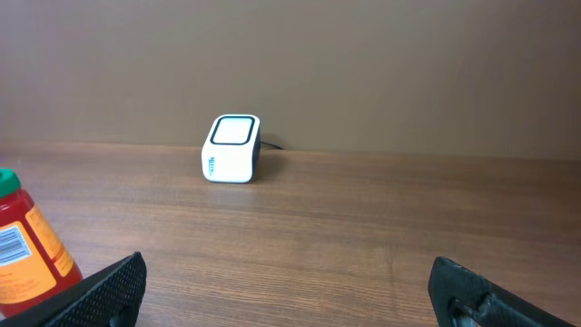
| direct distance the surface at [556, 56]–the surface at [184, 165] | 69.2 centimeters |
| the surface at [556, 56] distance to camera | 49.4 centimeters |
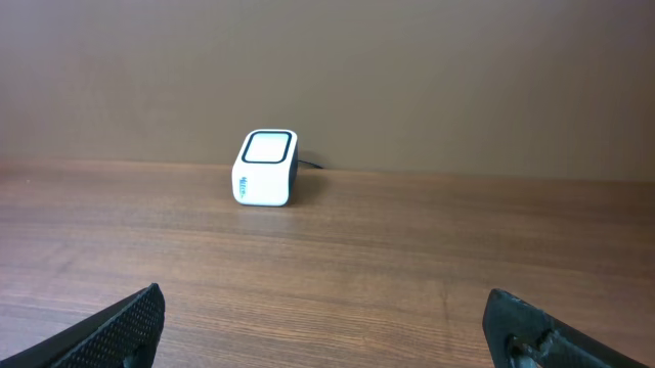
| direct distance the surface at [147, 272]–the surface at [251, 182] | 18.6 centimeters |
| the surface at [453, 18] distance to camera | 50.0 centimeters |
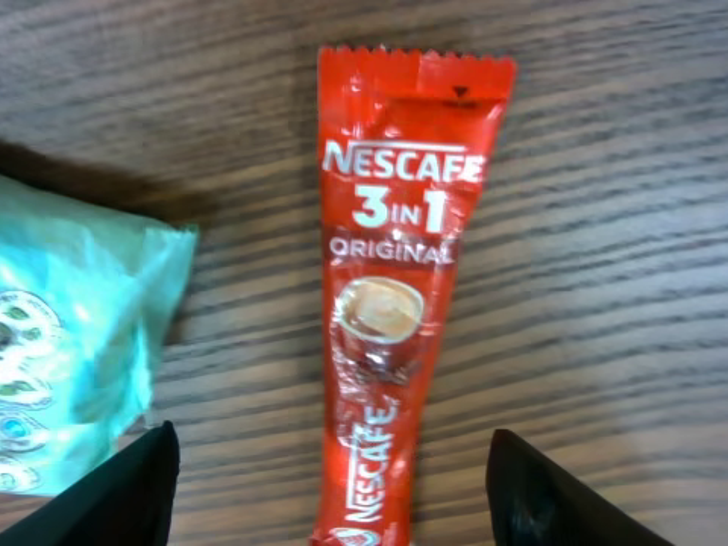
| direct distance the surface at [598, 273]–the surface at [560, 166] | 3.0 centimeters |
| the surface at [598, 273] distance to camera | 11.8 centimeters |
